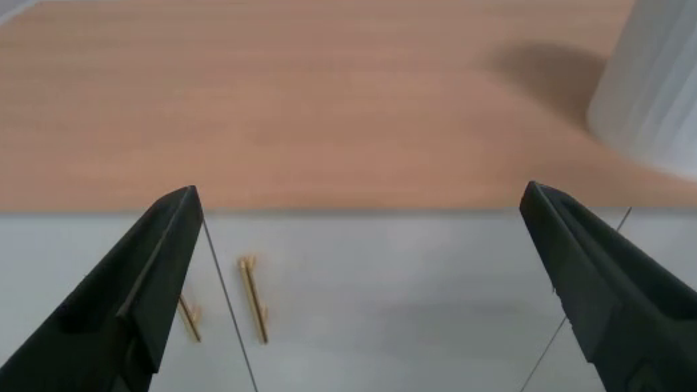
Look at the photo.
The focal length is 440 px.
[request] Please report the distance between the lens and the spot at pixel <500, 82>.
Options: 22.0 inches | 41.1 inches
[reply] 22.0 inches
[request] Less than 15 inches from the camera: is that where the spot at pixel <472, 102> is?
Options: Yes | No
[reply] No
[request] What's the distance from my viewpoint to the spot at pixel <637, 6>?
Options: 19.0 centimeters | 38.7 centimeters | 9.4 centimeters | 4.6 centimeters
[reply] 38.7 centimeters
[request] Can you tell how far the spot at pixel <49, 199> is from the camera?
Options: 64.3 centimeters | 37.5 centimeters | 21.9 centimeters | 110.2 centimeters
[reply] 37.5 centimeters
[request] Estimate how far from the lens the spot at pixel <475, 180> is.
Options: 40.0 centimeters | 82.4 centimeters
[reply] 40.0 centimeters
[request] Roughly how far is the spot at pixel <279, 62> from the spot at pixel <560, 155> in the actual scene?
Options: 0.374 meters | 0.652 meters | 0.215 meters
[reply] 0.374 meters
